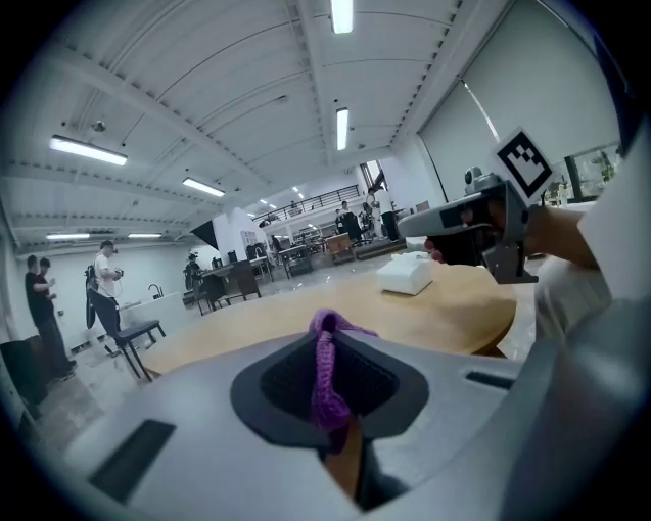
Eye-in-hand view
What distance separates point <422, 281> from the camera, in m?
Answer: 0.300 metres
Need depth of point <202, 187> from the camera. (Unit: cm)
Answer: 254.0 centimetres
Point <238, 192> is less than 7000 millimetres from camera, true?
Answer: yes
